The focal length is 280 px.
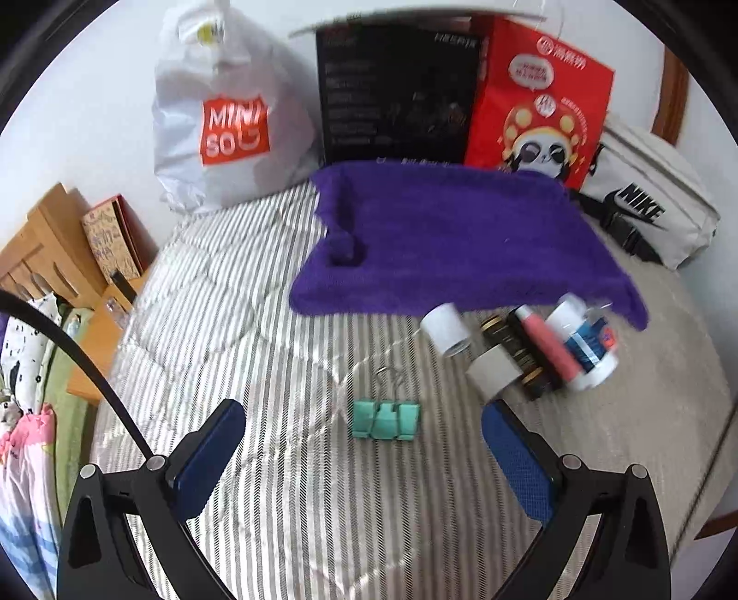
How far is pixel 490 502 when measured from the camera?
14.3cm

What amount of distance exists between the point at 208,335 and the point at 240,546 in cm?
17.5

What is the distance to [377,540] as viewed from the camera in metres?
0.13

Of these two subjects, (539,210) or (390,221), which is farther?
(539,210)

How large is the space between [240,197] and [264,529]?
0.37 metres

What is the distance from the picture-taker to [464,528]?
13.5 cm

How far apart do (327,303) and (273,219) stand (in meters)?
0.17

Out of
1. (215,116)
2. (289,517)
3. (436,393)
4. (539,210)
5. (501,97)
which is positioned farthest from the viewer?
(539,210)

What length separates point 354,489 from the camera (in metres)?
0.15

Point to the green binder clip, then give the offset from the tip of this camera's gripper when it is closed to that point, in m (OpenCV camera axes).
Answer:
[386, 420], offset (0.015, 0.028, 0.039)

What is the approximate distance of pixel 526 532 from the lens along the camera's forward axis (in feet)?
0.41

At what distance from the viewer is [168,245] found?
309mm

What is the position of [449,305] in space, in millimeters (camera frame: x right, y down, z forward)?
(64, -11, 202)

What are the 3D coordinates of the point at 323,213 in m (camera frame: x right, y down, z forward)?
(-0.038, -0.102, 0.255)

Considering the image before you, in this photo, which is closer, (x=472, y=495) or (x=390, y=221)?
(x=472, y=495)

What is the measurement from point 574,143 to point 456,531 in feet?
1.68

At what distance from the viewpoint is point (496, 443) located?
0.09 metres

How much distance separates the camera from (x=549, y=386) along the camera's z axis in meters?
0.18
